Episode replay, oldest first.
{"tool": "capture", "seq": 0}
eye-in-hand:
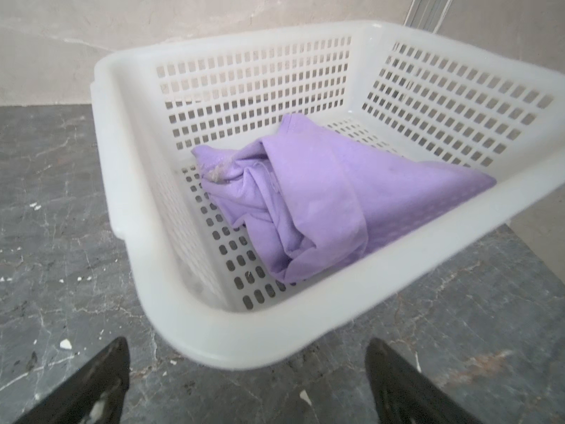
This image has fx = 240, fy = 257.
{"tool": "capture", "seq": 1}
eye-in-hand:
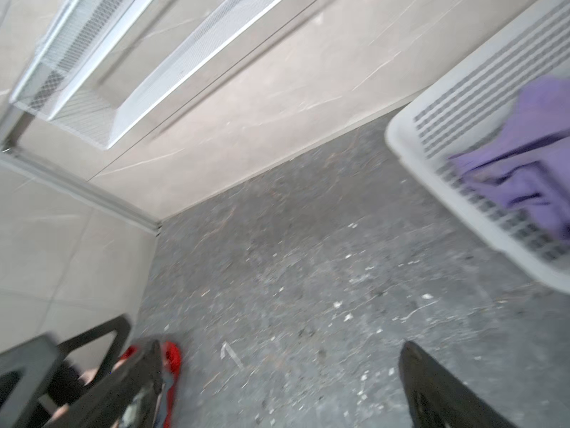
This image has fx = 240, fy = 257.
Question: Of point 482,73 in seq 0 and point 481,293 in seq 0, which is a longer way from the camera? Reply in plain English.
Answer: Measured from the camera, the farther of point 482,73 in seq 0 and point 481,293 in seq 0 is point 482,73 in seq 0.

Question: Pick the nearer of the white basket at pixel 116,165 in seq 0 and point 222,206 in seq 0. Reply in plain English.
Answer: Of the white basket at pixel 116,165 in seq 0 and point 222,206 in seq 0, nearest the camera position is the white basket at pixel 116,165 in seq 0.

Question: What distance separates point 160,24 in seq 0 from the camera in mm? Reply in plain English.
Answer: Point 160,24 in seq 0 appears at a camera distance of 324 millimetres.

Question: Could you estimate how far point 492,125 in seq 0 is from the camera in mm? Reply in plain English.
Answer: From the lens, point 492,125 in seq 0 is about 270 millimetres away.

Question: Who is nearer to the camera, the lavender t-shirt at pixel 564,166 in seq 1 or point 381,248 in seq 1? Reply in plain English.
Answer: Between the lavender t-shirt at pixel 564,166 in seq 1 and point 381,248 in seq 1, the one closer to the camera is the lavender t-shirt at pixel 564,166 in seq 1.

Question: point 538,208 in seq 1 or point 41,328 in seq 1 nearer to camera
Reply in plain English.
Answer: Between point 41,328 in seq 1 and point 538,208 in seq 1, the nearer to the camera turns out to be point 538,208 in seq 1.

